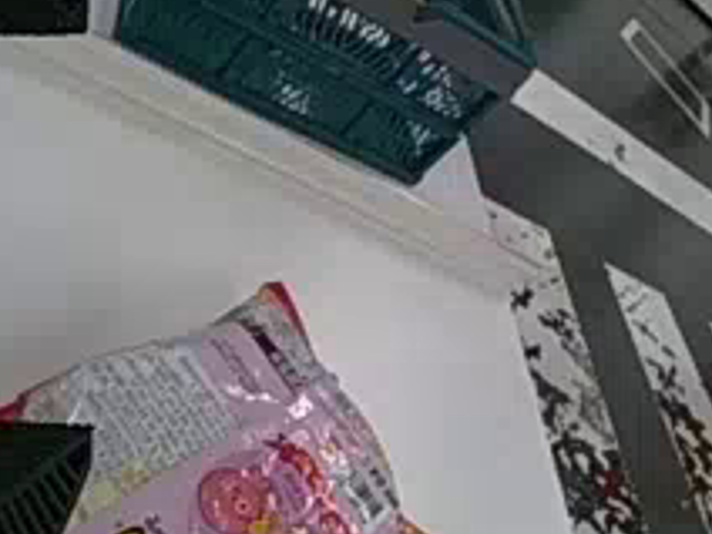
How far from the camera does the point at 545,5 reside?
187.14 inches

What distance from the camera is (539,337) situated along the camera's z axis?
2188mm

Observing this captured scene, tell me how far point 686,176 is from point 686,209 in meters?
0.529

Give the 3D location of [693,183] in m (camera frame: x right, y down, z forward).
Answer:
(2.060, -0.514, 4.402)

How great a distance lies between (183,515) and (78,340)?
135 mm

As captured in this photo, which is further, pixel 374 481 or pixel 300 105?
pixel 300 105

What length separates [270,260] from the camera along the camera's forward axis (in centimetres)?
49.8

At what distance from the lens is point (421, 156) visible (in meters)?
0.639

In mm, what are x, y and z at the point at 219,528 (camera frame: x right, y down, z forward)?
(-52, 99, 283)

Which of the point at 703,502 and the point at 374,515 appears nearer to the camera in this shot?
the point at 374,515

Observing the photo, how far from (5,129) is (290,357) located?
0.222m

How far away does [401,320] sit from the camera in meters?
0.550

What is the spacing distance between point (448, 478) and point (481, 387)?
0.098m

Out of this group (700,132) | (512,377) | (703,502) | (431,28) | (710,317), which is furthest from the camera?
(700,132)

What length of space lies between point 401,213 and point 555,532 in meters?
0.260

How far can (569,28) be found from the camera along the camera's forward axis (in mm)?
4776

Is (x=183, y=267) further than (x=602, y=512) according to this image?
No

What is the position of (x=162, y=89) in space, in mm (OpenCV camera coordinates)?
(-129, -119, 482)

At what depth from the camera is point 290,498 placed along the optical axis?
30.4 centimetres

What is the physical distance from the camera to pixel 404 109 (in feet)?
1.945

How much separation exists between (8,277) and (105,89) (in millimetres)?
165

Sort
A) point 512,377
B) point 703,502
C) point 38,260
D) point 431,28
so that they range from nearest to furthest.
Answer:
point 38,260 < point 431,28 < point 512,377 < point 703,502

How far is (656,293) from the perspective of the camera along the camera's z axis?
9.793 feet
